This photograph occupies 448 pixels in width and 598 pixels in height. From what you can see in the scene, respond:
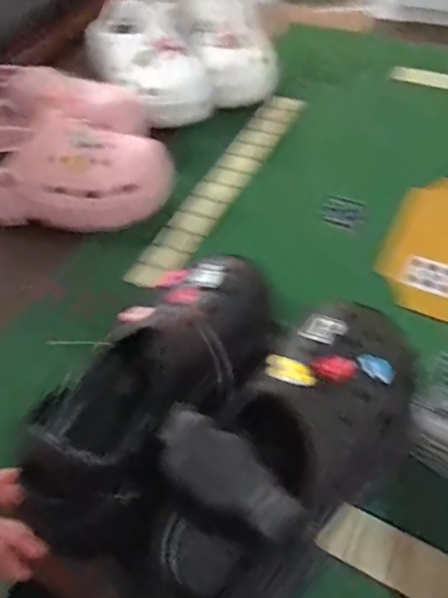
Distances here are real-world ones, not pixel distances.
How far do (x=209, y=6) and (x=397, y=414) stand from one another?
27.37 inches

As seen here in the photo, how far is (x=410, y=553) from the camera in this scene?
37.0cm

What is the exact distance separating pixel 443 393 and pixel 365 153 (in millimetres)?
410

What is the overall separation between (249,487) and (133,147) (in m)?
0.422

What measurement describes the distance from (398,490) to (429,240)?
28.0 cm

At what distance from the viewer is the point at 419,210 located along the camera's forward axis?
1.819 feet

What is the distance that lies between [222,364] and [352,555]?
0.168 m

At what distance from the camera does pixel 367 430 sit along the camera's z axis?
35.5 centimetres

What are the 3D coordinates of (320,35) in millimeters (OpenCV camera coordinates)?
(140, -383, 697)

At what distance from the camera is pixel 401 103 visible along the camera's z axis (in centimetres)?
70.1

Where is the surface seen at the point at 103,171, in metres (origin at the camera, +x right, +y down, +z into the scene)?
(-0.136, -0.144, 0.544)

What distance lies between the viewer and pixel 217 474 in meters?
0.284

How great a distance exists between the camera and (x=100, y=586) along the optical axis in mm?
353

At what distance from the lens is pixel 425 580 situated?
36.0 cm

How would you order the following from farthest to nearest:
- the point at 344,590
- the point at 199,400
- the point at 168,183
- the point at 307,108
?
the point at 307,108
the point at 168,183
the point at 199,400
the point at 344,590

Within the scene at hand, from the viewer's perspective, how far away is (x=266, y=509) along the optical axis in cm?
27.4

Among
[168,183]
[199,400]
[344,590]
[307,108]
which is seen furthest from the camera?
[307,108]

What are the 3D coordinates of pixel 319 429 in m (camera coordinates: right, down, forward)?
(0.064, 0.086, 0.331)

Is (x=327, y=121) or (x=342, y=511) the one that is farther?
(x=327, y=121)

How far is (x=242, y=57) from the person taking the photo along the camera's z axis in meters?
0.708

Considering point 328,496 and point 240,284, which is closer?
point 328,496

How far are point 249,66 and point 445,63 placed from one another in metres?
0.284

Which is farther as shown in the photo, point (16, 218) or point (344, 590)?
point (16, 218)
